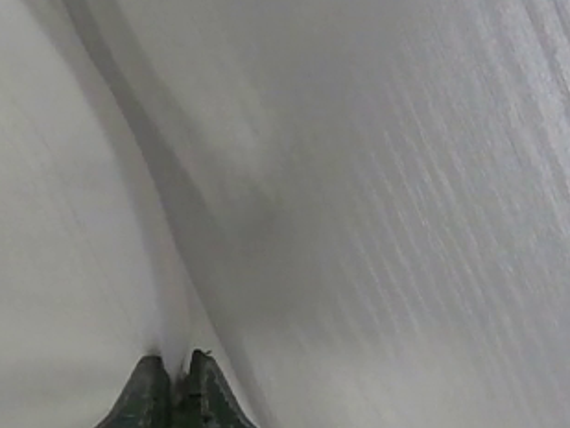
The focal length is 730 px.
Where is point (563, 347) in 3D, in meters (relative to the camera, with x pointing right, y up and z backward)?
(0.056, -0.027, -0.152)

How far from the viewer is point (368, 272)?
0.15 m

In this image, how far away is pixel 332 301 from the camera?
156mm

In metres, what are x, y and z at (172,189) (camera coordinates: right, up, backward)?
(-0.024, 0.005, -0.153)

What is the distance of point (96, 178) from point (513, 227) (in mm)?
83

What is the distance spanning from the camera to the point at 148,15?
0.471 ft

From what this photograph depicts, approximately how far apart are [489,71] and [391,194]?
29mm

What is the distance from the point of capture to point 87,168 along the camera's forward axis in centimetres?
14.7

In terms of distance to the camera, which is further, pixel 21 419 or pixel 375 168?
pixel 21 419

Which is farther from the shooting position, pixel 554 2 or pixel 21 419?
pixel 21 419

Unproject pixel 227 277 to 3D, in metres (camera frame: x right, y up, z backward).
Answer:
(-0.013, -0.014, -0.157)

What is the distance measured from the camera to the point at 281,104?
145 millimetres

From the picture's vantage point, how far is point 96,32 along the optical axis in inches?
5.74

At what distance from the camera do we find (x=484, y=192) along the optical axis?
0.14m

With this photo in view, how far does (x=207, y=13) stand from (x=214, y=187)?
0.113 feet

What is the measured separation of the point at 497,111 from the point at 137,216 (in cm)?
7.2

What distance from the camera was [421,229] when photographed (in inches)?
5.85

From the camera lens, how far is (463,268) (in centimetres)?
15.0

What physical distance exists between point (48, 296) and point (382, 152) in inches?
3.06

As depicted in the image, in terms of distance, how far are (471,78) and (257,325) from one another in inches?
2.62
